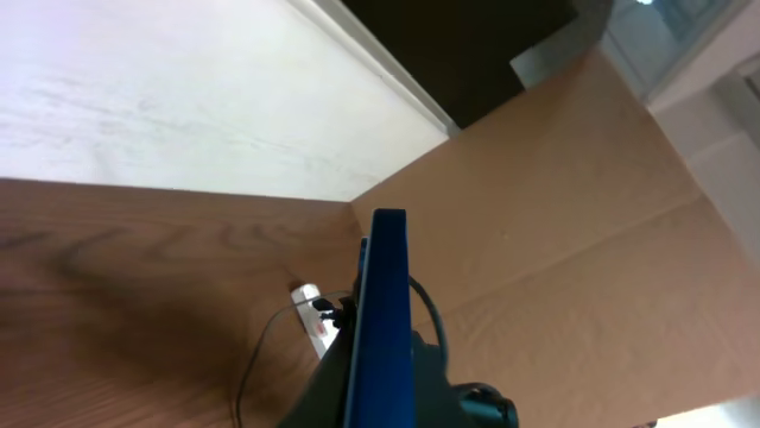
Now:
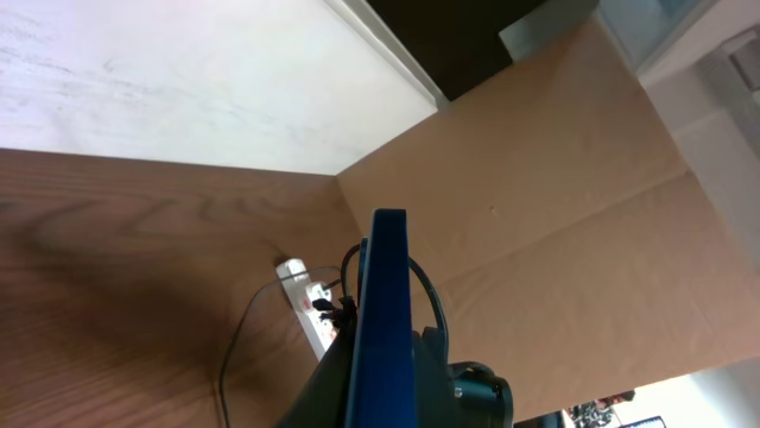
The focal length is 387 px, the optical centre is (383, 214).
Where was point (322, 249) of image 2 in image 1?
[335, 274]
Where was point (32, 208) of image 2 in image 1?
[69, 235]
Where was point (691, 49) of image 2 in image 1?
[704, 72]
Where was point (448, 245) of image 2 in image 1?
[461, 270]
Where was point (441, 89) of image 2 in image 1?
[451, 118]
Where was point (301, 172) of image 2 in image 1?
[316, 199]
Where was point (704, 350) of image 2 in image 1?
[731, 379]
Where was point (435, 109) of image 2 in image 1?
[446, 137]
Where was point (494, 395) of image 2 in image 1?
[500, 415]
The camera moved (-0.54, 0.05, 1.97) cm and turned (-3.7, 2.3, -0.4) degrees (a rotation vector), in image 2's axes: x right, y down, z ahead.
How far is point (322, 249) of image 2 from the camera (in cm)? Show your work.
Match in image 1: (335, 274)
Lens distortion: small
With the camera's turn undone = (335, 274) rotated by (3.7, -2.3, 0.4) degrees = (319, 249)
Parallax in x = 319 - 322 = -3 px, too small to triangulate
Depth ≈ 89.3 cm
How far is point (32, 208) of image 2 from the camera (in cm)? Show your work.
Match in image 1: (69, 235)
Lens distortion: small
With the camera's turn undone = (69, 235) rotated by (3.7, -2.3, 0.4) degrees = (43, 208)
Parallax in x = 43 - 32 = 11 px
Pixels from centre = 43 - 383 = -340 px
Depth = (focal length * move right - pixels from centre * move ahead) / parallax = (387 * (-0.54) - (-340) * 1.97) / 11 = (-208.98 - (-669.8)) / 11 = 460.82 / 11 = 41.9 cm
